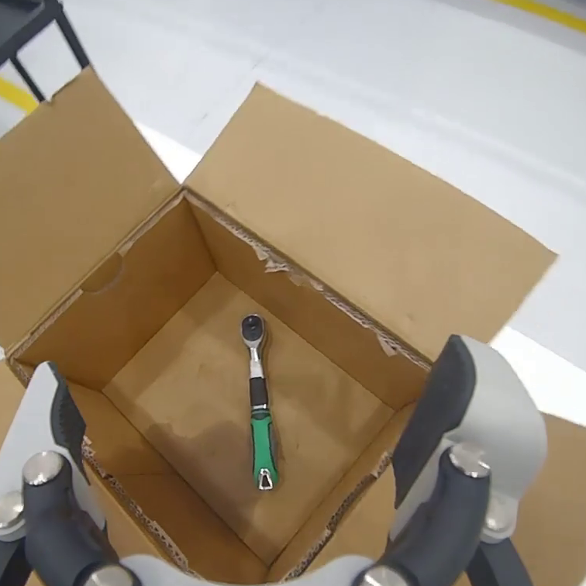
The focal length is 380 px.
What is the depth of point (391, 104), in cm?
141.1
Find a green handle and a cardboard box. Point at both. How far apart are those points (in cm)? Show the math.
Green handle: at (263, 441), depth ≈ 40.4 cm
Cardboard box: at (67, 245), depth ≈ 33.8 cm
Offset across the image ≈ 26.6 cm
Depth offset = 40.4 - 33.8 = 6.6 cm
Total distance = sqrt(offset across the image^2 + depth offset^2) = sqrt(26.6^2 + 6.6^2) = 27.4 cm
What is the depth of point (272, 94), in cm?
35.6
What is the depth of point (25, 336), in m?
0.340
